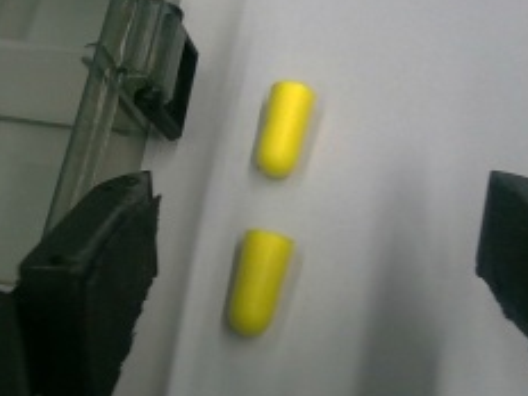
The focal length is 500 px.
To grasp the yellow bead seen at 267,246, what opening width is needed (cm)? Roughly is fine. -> 1 centimeter.
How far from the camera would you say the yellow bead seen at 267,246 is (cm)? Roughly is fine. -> 12 centimeters.
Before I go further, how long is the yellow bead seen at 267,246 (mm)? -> 25 millimeters.
